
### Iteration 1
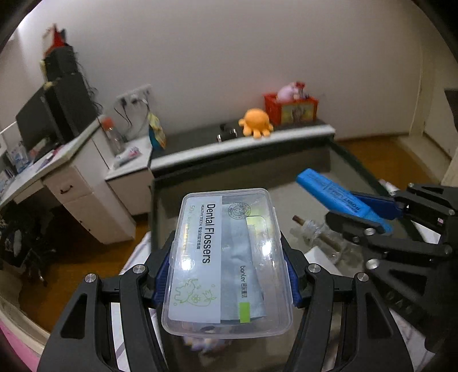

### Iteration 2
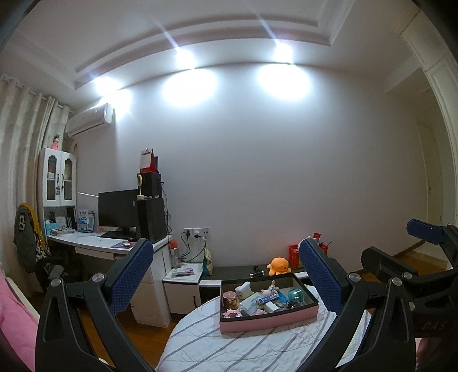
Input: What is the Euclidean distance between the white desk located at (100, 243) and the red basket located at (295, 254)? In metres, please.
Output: 1.68
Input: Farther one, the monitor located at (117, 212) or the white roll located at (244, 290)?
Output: monitor
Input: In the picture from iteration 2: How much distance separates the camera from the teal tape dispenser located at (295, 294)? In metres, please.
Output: 0.44
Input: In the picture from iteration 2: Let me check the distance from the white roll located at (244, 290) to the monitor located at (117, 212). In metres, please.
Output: 1.46
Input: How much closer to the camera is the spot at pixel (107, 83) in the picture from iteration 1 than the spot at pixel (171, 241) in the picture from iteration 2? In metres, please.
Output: 0.68
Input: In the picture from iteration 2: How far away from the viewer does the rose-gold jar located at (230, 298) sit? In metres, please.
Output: 0.47
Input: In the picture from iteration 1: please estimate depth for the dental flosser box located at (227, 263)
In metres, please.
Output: 0.08
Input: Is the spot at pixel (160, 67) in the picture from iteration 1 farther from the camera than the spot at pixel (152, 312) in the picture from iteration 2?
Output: No
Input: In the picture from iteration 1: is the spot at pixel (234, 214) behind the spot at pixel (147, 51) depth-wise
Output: No
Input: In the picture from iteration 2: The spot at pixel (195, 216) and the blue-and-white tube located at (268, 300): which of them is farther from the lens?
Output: spot at pixel (195, 216)
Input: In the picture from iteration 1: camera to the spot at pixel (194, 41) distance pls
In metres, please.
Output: 0.77
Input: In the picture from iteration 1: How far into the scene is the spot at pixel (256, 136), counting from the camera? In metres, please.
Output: 0.94
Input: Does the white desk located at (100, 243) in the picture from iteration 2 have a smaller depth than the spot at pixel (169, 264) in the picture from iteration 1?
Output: No
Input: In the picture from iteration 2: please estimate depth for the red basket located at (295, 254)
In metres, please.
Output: 1.34
